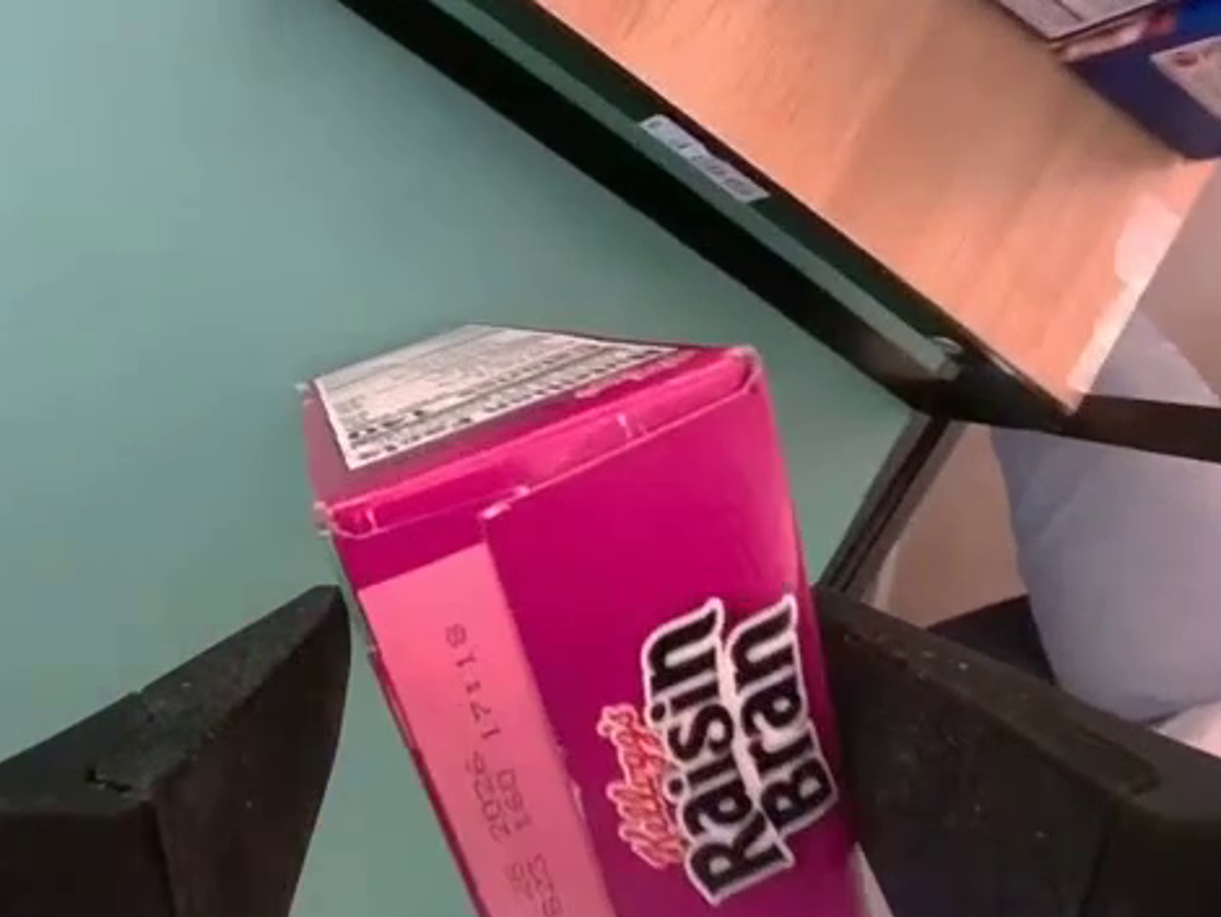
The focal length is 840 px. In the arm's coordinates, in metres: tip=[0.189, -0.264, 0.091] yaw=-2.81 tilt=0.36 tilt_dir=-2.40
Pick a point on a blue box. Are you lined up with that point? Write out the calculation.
Blue box: pixel (1204, 66)
Spot straight below the gripper: (576, 623)
Gap right in the picture ≈ 0.132 m
Gap up in the picture ≈ 0.083 m
Picture right, in the arm's axes = (cos(yaw), sin(yaw)) = (cos(-2.81), sin(-2.81)) = (-0.946, -0.326)
Picture up, in the arm's axes = (-sin(yaw), cos(yaw)) = (0.326, -0.946)
Move = gap right × picture right + gap up × picture up = 0.132 × (-0.946, -0.326) + 0.083 × (0.326, -0.946) = (-0.098, -0.122) m
New position = tip + move = (0.189, -0.264) + (-0.098, -0.122) = (0.091, -0.386) m
Length of the move = √((-0.098)² + (-0.122)²) = 0.156 m
Lined up (within 0.02 m)? 0.156 ≥ 0.02, so no
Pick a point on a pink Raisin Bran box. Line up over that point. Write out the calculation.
Pink Raisin Bran box: pixel (557, 518)
Spot straight below the gripper: (576, 623)
Gap right in the picture ≈ -0.017 m
Gap up in the picture ≈ 0.023 m
Picture right, in the arm's axes = (cos(yaw), sin(yaw)) = (cos(-2.81), sin(-2.81)) = (-0.946, -0.326)
Picture up, in the arm's axes = (-sin(yaw), cos(yaw)) = (0.326, -0.946)
Move = gap right × picture right + gap up × picture up = -0.017 × (-0.946, -0.326) + 0.023 × (0.326, -0.946) = (0.024, -0.016) m
New position = tip + move = (0.189, -0.264) + (0.024, -0.016) = (0.213, -0.280) m
Length of the move = √(0.024² + (-0.016)²) = 0.029 m
Lined up before moving (within 0.02 m)? 0.029 ≥ 0.02, so no
